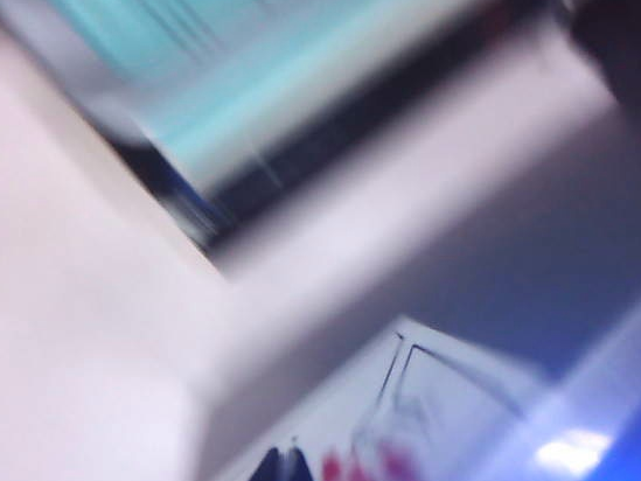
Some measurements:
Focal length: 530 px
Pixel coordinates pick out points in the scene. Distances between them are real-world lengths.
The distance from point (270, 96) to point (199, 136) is 4.3 cm.
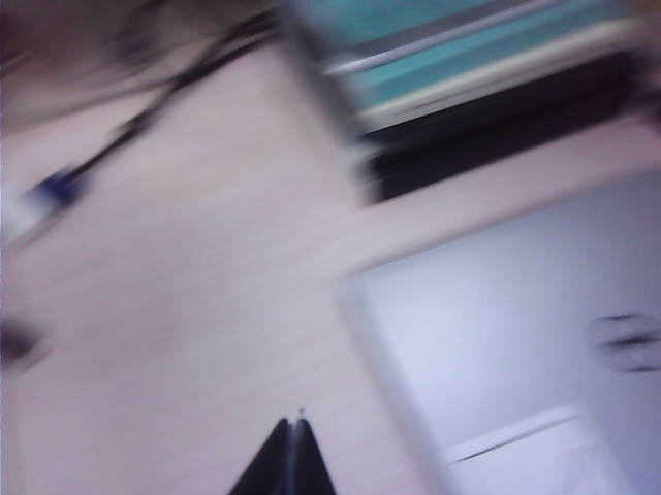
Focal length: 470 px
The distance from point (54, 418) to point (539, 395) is 33.0 cm.
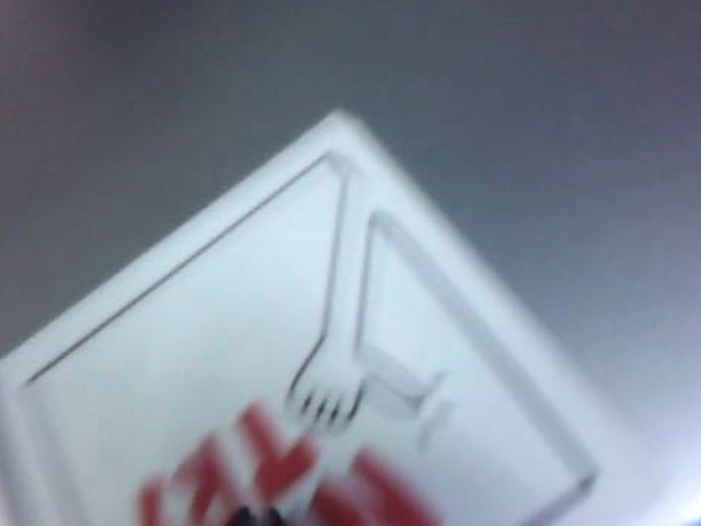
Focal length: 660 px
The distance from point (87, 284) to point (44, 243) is 1.9 cm.
